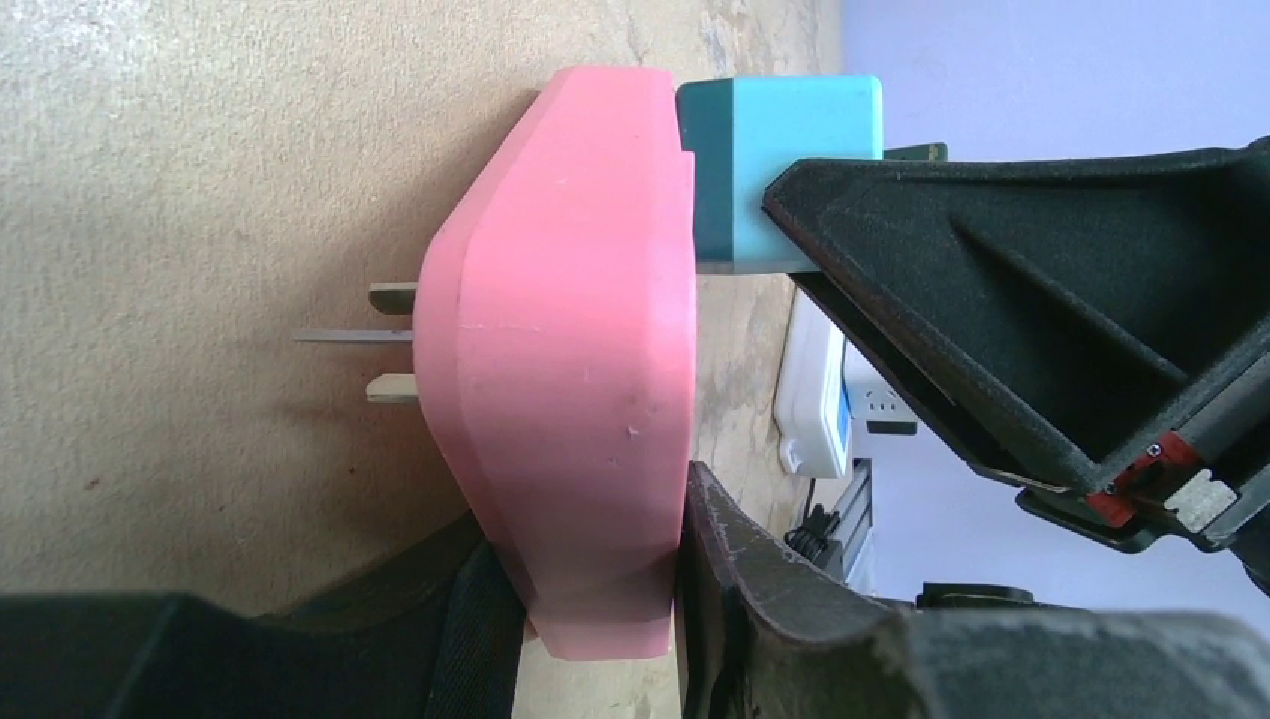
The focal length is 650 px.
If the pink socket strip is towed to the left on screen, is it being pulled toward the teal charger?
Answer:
No
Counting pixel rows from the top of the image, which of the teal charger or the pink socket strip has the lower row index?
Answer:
The teal charger
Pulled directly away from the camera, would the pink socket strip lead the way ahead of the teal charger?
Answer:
No
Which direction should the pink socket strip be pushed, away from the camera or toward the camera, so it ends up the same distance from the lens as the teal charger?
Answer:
Away from the camera
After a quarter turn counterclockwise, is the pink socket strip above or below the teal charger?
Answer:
Below
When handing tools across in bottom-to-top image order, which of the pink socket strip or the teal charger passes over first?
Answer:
The pink socket strip
